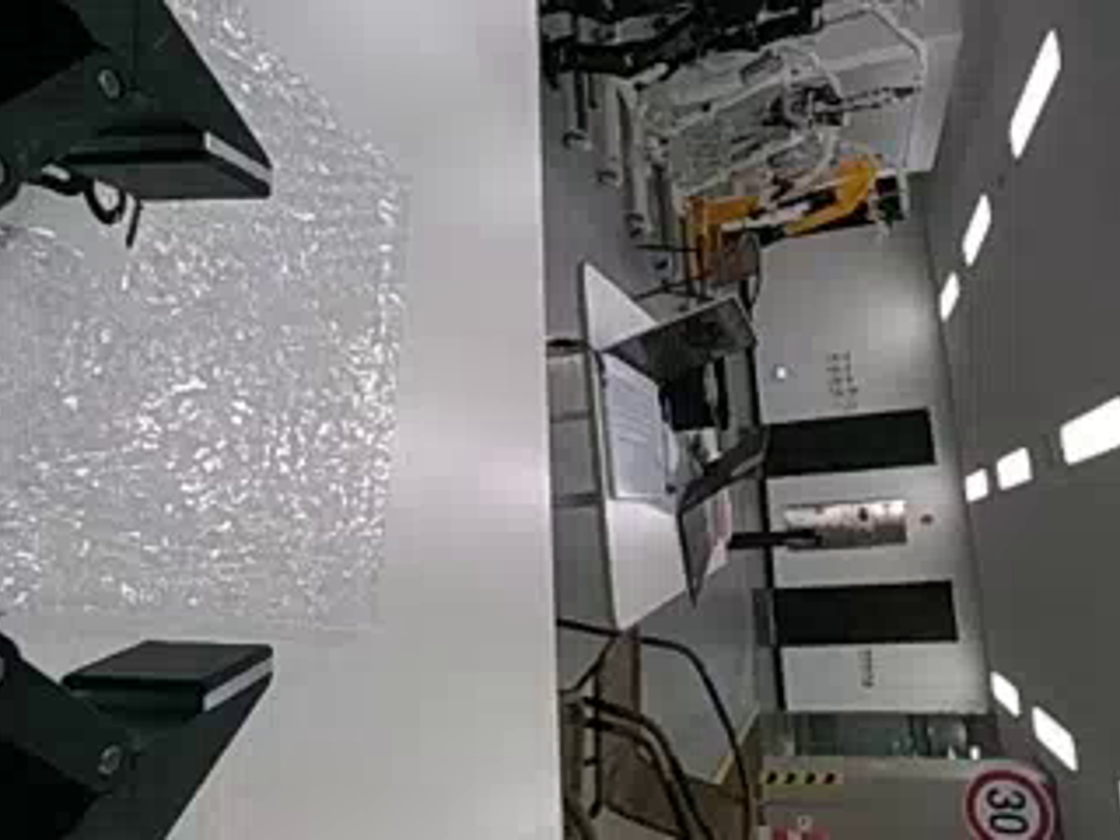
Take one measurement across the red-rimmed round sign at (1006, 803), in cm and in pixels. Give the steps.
True size ≈ 42.8 cm
Endpoints: (967, 803), (1051, 803)
Size in the image = 1051 - 967 = 84 px
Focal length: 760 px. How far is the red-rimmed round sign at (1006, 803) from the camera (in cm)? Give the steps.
Distance = focal length · true size / size in the image = 760 · 42.8 / 84 = 387.2 cm
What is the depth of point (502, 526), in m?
0.563
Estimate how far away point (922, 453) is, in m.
6.474
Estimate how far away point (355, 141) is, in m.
0.393
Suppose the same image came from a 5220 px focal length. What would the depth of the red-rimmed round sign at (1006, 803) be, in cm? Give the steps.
Distance = focal length · true size / size in the image = 5220 · 42.8 / 84 = 2659.7 cm
